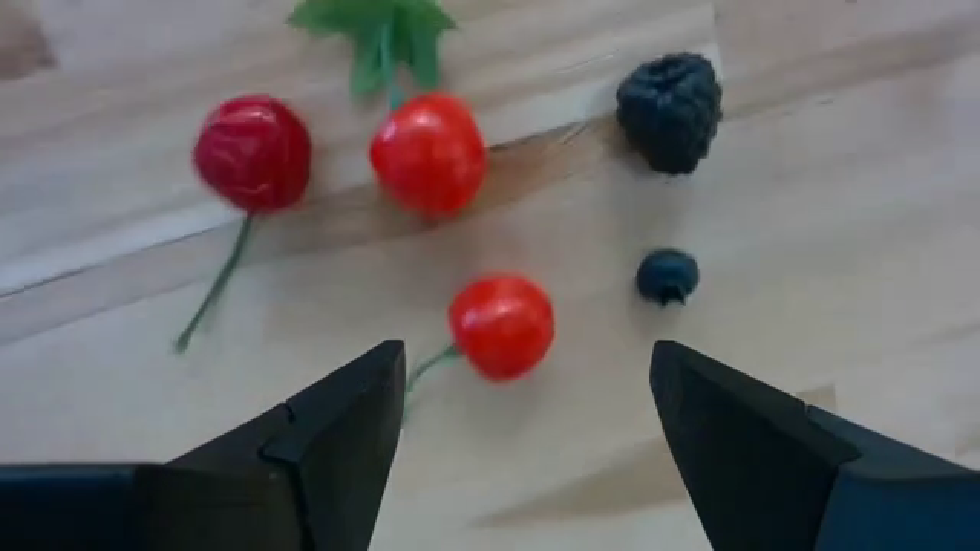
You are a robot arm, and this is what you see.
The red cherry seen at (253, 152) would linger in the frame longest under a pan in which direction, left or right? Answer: Left.
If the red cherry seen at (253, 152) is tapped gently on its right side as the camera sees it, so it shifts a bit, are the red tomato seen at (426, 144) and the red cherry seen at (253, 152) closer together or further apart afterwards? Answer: Further apart.
